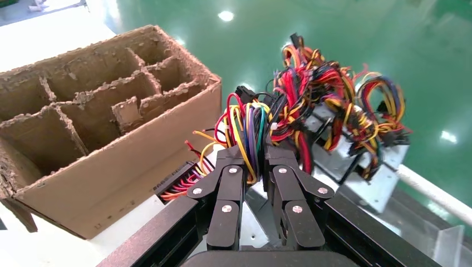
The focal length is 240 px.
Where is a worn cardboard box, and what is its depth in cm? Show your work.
Location: (105, 105)
Endpoints: (81, 49), (132, 208)
Size in the image = √((132 − 81)² + (208 − 49)²) = 167 px
Real size ≈ 36.7 cm
Depth = focal length × real size ÷ size in the image = 240 × 36.7 ÷ 167 = 52.7 cm
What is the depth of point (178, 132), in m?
0.50
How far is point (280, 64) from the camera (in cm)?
103.8
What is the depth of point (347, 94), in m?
0.37
